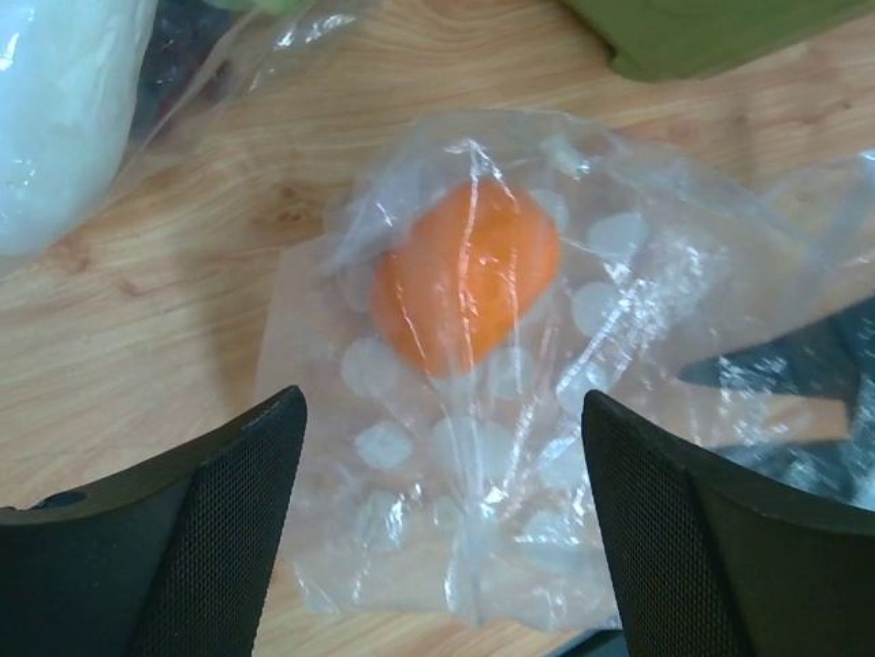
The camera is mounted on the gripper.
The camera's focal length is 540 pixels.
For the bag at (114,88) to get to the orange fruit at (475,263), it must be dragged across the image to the right.
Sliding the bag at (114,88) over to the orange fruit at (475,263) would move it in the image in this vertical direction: down.
